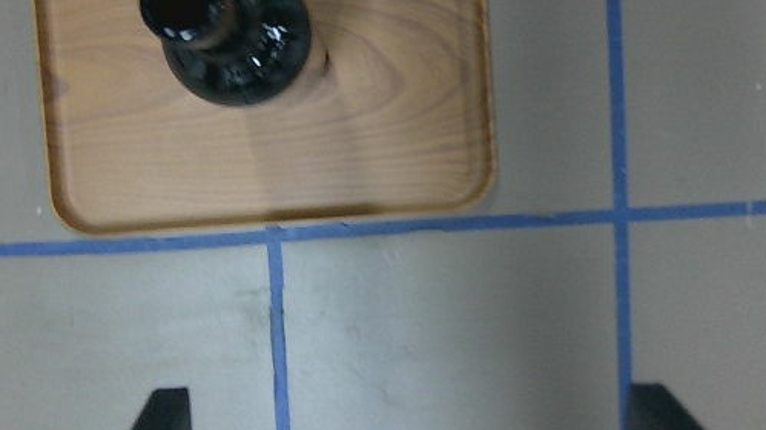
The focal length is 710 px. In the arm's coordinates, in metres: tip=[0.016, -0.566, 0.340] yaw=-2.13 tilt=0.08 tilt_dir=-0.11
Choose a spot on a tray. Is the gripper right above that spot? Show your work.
Tray: at (390, 135)
Spot straight below the gripper: (382, 210)
Offset right in the picture ≈ 0.007 m
Offset up in the picture ≈ 0.051 m
Picture right, in the arm's axes = (cos(yaw), sin(yaw)) = (cos(-2.13), sin(-2.13)) = (-0.531, -0.848)
Picture up, in the arm's axes = (-sin(yaw), cos(yaw)) = (0.848, -0.531)
Move = offset right * picture right + offset up * picture up = 0.007 * (-0.531, -0.848) + 0.051 * (0.848, -0.531) = (0.040, -0.033) m
Target = tip + move = (0.016, -0.566) + (0.040, -0.033) = (0.056, -0.599) m
Distance to move = sqrt(0.040^2 + (-0.033)^2) = 0.052 m
Lined up (within 0.02 m)? 0.052 >= 0.02, so no
